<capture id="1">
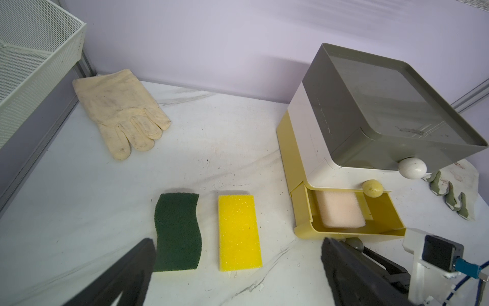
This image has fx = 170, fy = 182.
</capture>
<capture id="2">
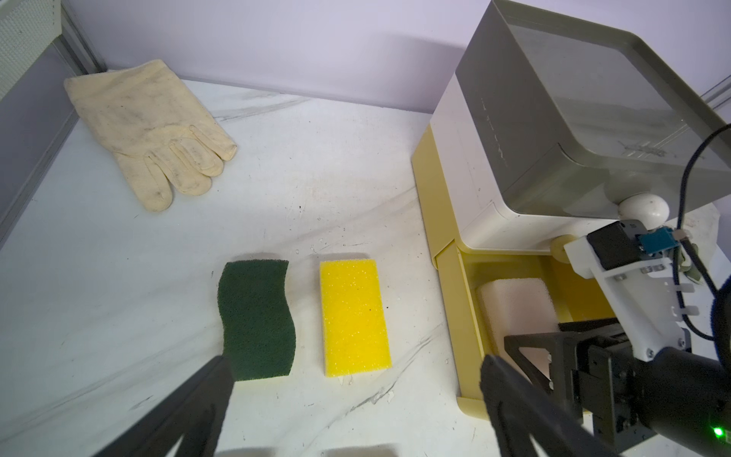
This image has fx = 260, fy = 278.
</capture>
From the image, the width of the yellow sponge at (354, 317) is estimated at 2.8 inches.
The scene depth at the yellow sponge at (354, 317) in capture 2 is 11.2 inches.
